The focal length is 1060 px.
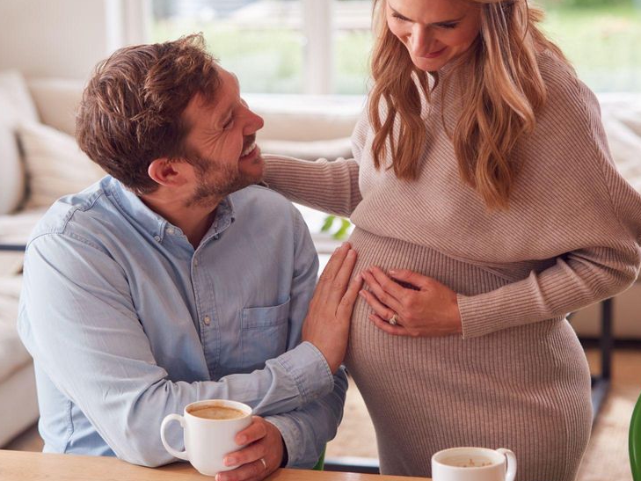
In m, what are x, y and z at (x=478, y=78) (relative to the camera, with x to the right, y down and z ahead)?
(0.22, -0.23, 1.48)

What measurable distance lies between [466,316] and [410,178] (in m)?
0.22

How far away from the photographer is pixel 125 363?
142 centimetres

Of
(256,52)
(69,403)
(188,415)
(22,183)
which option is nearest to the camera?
(188,415)

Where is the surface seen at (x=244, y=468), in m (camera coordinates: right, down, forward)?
(-0.09, 0.28, 1.29)

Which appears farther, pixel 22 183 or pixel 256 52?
pixel 256 52

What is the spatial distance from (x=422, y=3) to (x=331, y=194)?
449mm

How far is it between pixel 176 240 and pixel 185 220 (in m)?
0.05

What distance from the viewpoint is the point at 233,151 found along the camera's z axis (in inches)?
62.2

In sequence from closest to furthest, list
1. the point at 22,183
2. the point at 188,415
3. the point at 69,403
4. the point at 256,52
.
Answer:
1. the point at 188,415
2. the point at 69,403
3. the point at 22,183
4. the point at 256,52

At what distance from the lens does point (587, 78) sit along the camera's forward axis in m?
5.16

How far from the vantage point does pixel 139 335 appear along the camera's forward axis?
146cm

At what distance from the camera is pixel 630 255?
1.48 metres

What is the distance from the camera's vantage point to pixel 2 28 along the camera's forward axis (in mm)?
5280

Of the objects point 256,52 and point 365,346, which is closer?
point 365,346

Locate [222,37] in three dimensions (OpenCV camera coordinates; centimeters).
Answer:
(-50, -105, 547)

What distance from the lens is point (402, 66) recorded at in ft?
5.19

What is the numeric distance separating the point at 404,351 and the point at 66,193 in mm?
3242

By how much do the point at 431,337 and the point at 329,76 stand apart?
3998mm

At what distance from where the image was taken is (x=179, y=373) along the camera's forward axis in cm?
155

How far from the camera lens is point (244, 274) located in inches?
63.9

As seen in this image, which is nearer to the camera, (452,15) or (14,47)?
(452,15)

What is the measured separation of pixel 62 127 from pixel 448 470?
13.6 feet
